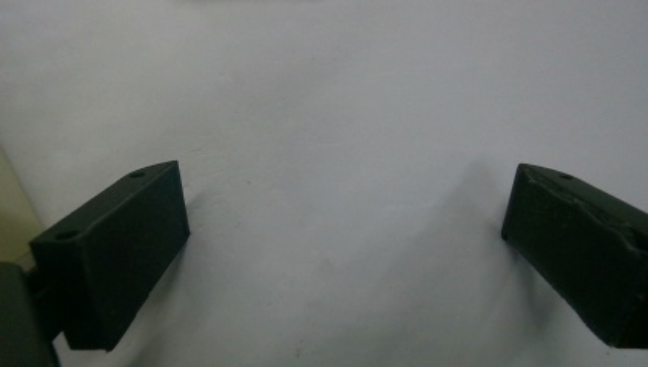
Query: The point at (627, 92) — depth?
Result: 12.3 cm
Query: Work out how far the point at (425, 158) is from the camera's viewpoint.
Result: 10.8 cm
Query: How far is the point at (520, 231) from the point at (245, 132)?
Result: 8.5 cm
Query: What is the distance between the camera and the point at (520, 231)?
Result: 8.2 cm
Query: Estimate, in the real 3D scene, the distance from the point at (161, 217) to the point at (425, 158).
Result: 7.9 cm
Query: Let me check the distance from the point at (524, 263) to the point at (181, 165).
Result: 10.8 cm
Query: Work out how far the point at (181, 165) is from the camera's viewpoint.
Result: 10.5 cm
